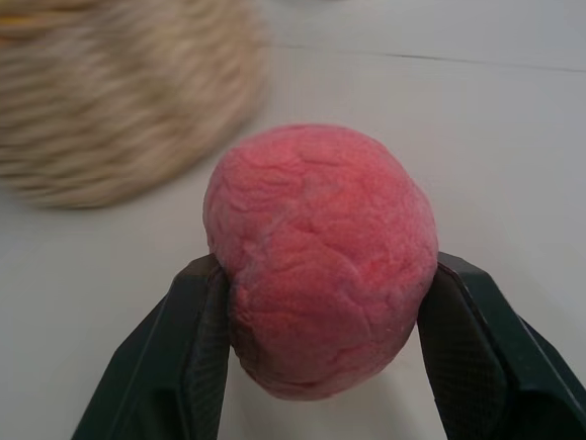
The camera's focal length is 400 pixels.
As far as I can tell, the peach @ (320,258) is 7.1 centimeters from the camera.
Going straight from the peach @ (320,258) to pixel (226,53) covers 17.4 centimeters.
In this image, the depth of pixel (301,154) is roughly 8.0 centimeters.
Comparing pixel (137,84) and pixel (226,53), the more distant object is pixel (226,53).
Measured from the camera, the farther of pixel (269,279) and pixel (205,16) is pixel (205,16).
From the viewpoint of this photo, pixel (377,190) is 7.7 centimeters away.
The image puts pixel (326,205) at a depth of 7.4 centimeters.
